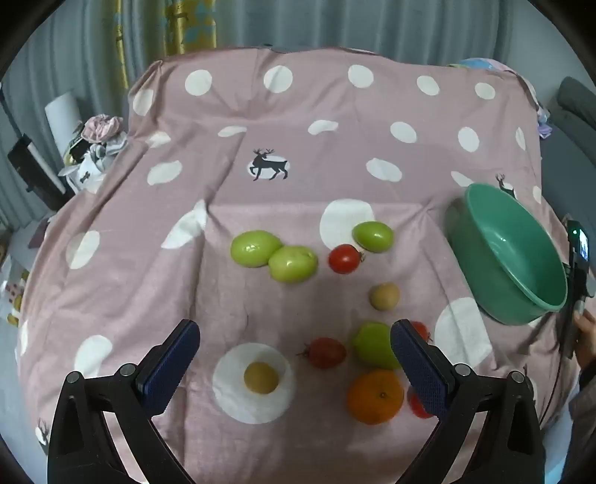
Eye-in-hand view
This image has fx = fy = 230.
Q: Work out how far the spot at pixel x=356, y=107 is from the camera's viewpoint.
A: 0.450 m
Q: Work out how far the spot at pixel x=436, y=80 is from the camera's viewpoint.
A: 0.401 m
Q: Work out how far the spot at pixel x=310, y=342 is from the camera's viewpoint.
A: 0.187 m
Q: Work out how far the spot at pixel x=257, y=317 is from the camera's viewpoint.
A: 0.200 m
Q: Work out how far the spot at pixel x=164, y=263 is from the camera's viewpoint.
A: 0.201 m
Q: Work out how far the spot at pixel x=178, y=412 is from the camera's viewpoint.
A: 0.130 m
